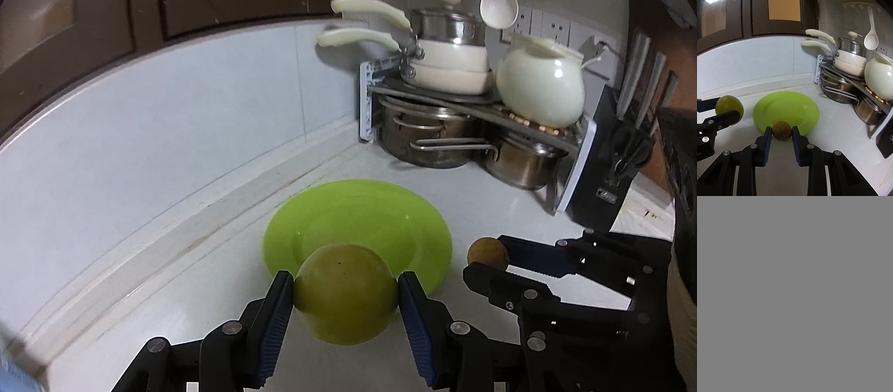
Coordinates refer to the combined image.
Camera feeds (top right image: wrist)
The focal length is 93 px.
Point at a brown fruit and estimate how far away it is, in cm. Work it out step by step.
Pixel: (782, 132)
Endpoints: (781, 120), (781, 141)
Span in the image = 141 - 120 = 21 px
Actual span ≈ 2.7 cm
Distance = focal length * actual span / span in the image = 93 * 2.7 / 21 = 12.0 cm
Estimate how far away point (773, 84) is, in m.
0.430
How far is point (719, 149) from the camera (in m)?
0.204
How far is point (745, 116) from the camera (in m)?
0.313
